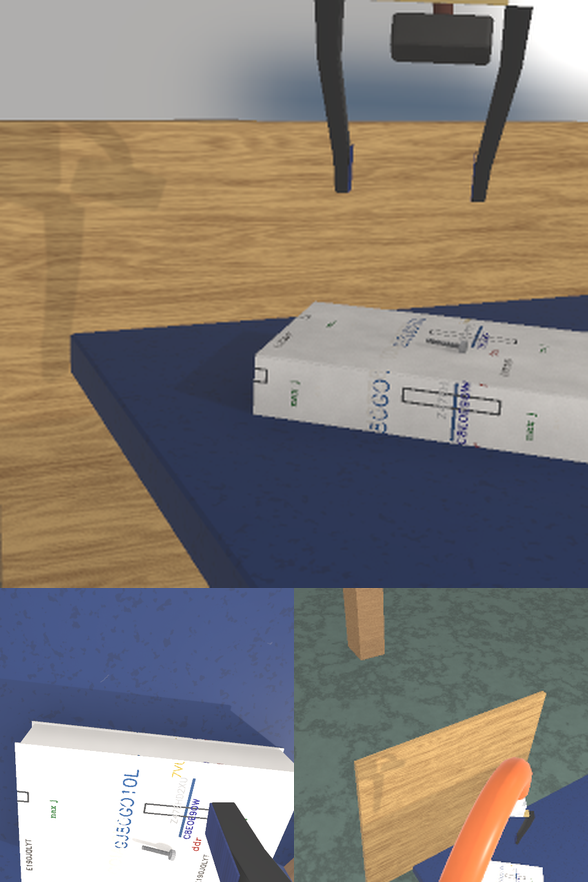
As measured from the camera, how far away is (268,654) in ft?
0.632

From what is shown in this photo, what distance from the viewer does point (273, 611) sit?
0.597ft

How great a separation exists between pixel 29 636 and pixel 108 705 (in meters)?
0.066

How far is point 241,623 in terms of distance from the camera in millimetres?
184

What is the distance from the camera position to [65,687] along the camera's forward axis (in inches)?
7.63

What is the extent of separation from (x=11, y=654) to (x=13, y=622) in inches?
0.76

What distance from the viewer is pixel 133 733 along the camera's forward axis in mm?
209

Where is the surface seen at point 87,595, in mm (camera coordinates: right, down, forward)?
(-35, -82, 171)

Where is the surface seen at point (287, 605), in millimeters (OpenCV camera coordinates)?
(84, -77, 181)

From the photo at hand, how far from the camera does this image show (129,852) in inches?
8.34

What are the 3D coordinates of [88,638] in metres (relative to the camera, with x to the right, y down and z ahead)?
(-0.036, -0.059, 0.182)

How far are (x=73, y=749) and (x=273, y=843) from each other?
155 mm

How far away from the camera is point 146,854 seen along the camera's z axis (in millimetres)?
213

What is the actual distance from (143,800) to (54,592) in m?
0.138

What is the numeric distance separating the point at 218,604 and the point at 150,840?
0.522ft

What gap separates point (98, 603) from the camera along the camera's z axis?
0.174 metres

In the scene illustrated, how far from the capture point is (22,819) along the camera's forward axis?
19.5cm
